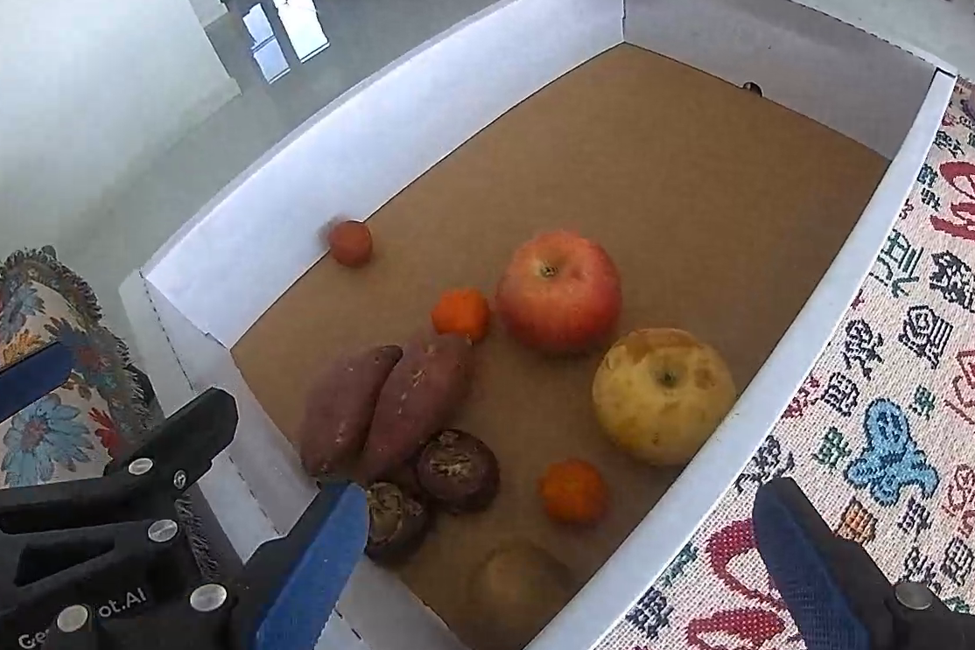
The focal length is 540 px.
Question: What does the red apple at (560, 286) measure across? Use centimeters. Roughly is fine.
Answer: Roughly 6 cm.

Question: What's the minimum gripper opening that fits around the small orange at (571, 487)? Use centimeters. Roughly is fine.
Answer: Roughly 3 cm.

